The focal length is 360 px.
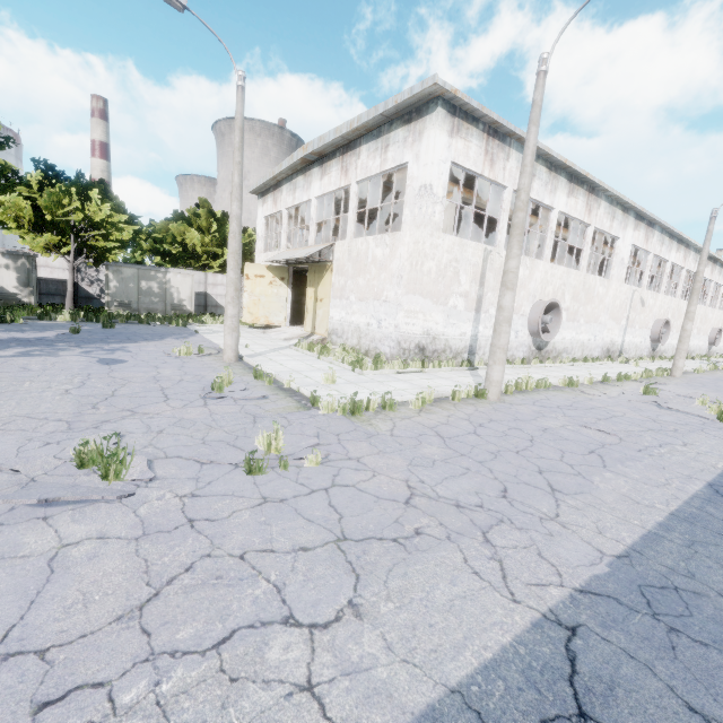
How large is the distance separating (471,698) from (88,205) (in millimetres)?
27097

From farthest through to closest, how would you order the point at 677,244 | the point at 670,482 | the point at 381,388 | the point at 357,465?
1. the point at 677,244
2. the point at 381,388
3. the point at 670,482
4. the point at 357,465

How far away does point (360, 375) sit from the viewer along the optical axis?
12.1 meters

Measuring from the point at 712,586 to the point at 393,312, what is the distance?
12.4 meters

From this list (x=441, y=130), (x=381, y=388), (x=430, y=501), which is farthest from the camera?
(x=441, y=130)

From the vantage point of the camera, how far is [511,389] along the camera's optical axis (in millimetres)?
11359

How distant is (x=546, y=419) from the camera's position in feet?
29.2

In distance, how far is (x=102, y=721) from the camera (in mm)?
1980

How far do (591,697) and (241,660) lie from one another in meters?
2.30

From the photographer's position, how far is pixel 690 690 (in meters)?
2.46

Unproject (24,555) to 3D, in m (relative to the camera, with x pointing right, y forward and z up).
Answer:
(-2.88, 3.08, -1.65)

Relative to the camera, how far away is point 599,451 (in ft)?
23.0

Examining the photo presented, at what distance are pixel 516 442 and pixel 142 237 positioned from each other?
1531 inches

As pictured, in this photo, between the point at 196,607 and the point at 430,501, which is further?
the point at 430,501

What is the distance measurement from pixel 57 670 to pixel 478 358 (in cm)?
1651

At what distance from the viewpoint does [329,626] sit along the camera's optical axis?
2.69m

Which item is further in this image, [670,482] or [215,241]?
[215,241]

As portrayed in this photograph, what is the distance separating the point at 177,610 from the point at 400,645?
166cm

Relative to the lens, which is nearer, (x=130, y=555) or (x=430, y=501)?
(x=130, y=555)

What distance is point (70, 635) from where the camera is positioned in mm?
2436

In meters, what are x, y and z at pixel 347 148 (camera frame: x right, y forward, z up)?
(-0.69, 17.61, 10.37)

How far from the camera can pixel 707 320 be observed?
38.1 m

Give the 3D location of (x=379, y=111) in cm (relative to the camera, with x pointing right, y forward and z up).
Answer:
(71, 1458, 1009)
